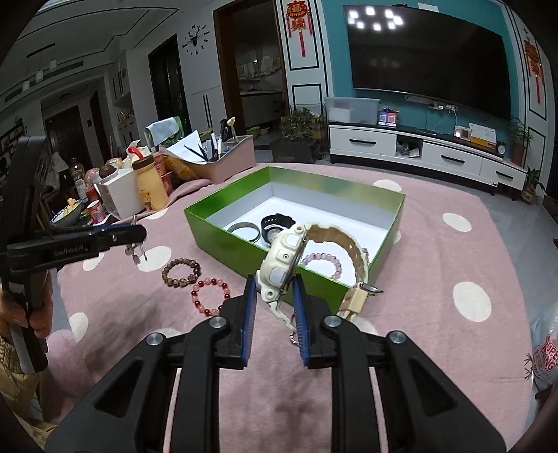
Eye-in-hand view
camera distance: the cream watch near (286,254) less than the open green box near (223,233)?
Yes.
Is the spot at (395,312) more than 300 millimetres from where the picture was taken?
No.
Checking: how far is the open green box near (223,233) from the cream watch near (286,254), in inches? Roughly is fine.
That's roughly 6 inches.
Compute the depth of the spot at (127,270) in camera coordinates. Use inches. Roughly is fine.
12 inches or so.
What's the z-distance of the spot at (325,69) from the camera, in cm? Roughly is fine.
About 165 centimetres from the camera.
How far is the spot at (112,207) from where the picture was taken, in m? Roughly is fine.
Estimated at 0.51 metres.
